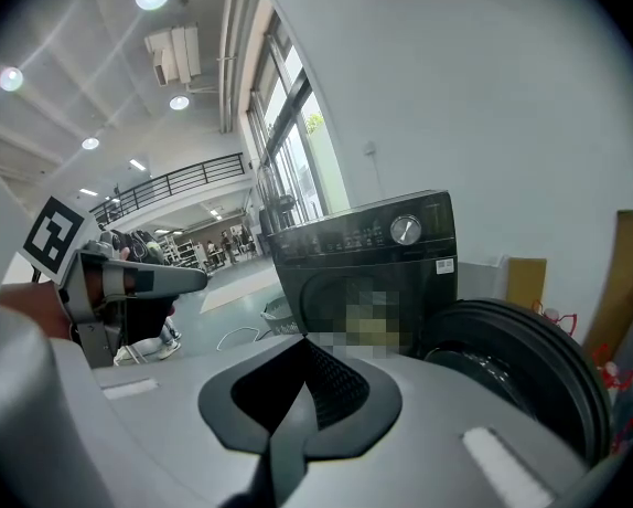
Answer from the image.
The picture puts the surface at x=431, y=200 at a depth of 11.5in.
From the viewpoint of this photo, the surface at x=217, y=182 is 151.8in away.
Measured from the camera, the surface at x=171, y=356 is 45.4in away.
The depth of the surface at x=433, y=184 is 31.3in.
A string stretched from the surface at x=431, y=200 to the surface at x=171, y=356 would measure 86.0in.
Taking depth into account, the surface at x=421, y=144 and the surface at x=185, y=207 are 197.8in apart.
